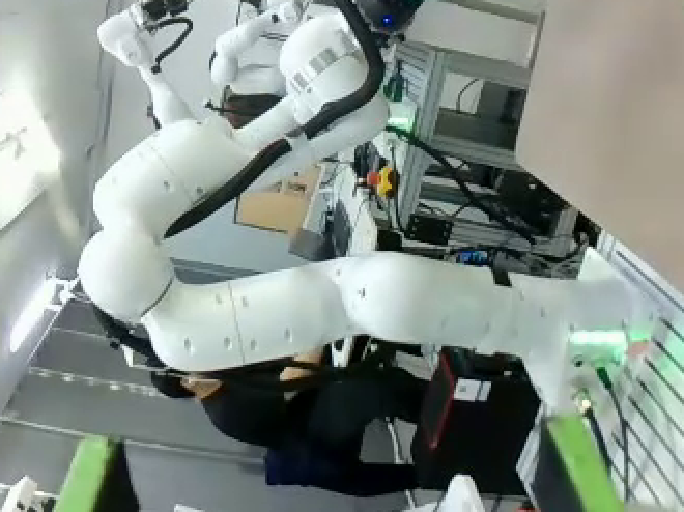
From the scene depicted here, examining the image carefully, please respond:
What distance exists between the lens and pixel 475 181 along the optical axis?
2576 mm

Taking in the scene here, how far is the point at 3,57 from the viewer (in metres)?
3.464

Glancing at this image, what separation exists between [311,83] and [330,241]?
7.323 ft

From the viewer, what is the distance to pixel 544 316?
952mm

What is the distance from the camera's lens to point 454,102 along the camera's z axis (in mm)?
2924

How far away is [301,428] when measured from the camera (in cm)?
291.0

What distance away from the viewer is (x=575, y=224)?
247.3 centimetres

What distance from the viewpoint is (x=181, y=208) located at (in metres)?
0.959

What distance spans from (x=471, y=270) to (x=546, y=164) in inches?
7.41

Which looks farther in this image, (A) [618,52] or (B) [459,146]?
(B) [459,146]

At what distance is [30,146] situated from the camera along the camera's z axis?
160.28 inches

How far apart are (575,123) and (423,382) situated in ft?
6.753

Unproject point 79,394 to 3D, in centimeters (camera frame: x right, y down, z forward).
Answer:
(-153.6, 82.9, 416.6)

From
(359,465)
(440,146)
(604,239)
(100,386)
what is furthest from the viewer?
(100,386)

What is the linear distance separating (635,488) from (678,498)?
0.095 metres

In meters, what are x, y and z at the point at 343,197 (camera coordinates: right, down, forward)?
(0.005, -0.240, 3.090)

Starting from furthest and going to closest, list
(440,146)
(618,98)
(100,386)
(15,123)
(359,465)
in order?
(100,386)
(15,123)
(359,465)
(440,146)
(618,98)

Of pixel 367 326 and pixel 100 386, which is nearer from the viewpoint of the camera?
pixel 367 326

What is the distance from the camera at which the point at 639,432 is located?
89.2cm

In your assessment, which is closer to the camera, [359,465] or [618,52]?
[618,52]

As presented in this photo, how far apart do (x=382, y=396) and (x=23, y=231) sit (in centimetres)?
258.2

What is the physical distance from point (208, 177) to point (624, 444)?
2.137 ft

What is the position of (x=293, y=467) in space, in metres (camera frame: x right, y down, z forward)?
(-0.192, 0.865, 2.966)
